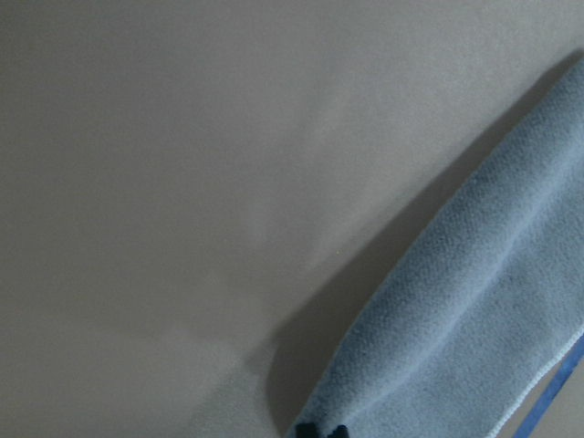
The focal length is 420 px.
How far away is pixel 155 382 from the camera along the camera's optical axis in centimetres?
18.0

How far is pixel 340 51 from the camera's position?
0.595 feet

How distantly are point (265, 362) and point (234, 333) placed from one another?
21mm

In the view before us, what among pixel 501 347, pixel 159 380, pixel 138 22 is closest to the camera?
pixel 138 22

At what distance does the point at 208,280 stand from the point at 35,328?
0.225 ft

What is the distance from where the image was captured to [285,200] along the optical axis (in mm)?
184

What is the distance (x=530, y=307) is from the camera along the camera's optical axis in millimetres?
220

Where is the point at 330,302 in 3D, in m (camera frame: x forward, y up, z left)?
(0.196, -0.038, -0.018)

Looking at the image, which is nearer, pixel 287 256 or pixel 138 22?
pixel 138 22

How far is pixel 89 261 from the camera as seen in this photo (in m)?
0.167

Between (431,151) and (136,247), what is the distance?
0.454 ft

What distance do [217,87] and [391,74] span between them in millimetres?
78

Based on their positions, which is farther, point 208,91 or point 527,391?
point 527,391

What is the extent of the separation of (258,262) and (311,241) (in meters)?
0.025

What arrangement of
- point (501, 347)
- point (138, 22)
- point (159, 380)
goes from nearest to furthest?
1. point (138, 22)
2. point (159, 380)
3. point (501, 347)

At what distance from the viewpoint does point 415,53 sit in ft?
0.625

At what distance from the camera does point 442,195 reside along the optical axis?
0.670 ft

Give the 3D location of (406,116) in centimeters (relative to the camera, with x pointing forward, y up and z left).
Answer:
(19.3, 4.8, -5.2)

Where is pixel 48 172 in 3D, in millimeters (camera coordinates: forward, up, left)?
(159, 18, 91)

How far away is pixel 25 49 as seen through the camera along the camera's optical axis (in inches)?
5.95

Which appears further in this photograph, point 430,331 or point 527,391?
point 527,391

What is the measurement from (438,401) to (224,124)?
169 millimetres

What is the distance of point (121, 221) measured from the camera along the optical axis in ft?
0.550
